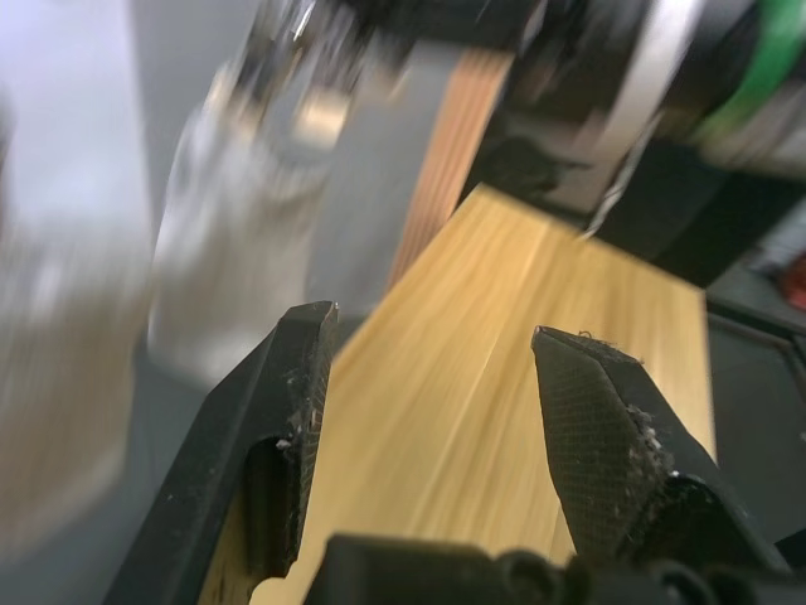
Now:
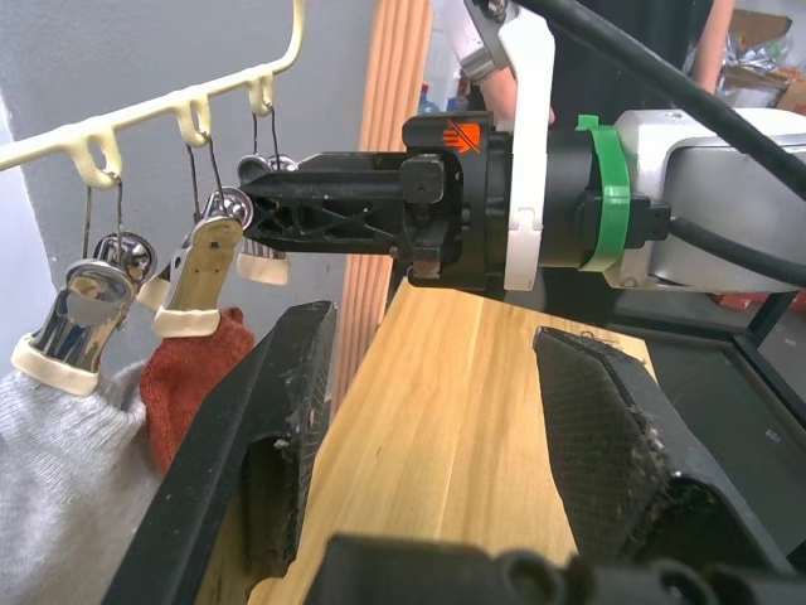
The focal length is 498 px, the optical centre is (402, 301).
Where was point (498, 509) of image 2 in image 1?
[522, 405]
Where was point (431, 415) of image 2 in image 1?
[479, 313]
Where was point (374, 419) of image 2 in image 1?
[425, 303]
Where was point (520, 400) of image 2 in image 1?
[567, 321]
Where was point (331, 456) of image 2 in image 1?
[380, 324]
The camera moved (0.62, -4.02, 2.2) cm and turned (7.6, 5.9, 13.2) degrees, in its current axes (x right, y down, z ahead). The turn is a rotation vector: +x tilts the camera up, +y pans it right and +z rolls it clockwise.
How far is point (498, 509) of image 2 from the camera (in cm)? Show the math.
Match in image 1: (522, 405)
Lens distortion: small
Without the rotation = (522, 405) rotated by (-7.6, -5.9, -13.2) degrees = (501, 447)
Parallax in y = 447 - 509 = -62 px
Pixels from centre = 447 - 301 = 146 px
Depth = (focal length · move down - pixels from centre · move ahead) / parallax = (498 · (-4.02) - 146 · 2.2) / (-62) = (-2001.96 - 321.2) / (-62) = -2323.16 / (-62) = 37.5 cm
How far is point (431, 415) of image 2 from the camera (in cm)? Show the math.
Match in image 1: (479, 313)
Lens distortion: small
Without the rotation = (479, 313) rotated by (-7.6, -5.9, -13.2) degrees = (436, 367)
Parallax in y = 367 - 415 = -48 px
Pixels from centre = 367 - 301 = 66 px
Depth = (focal length · move down - pixels from centre · move ahead) / parallax = (498 · (-4.02) - 66 · 2.2) / (-48) = (-2001.96 - 145.2) / (-48) = -2147.16 / (-48) = 44.7 cm
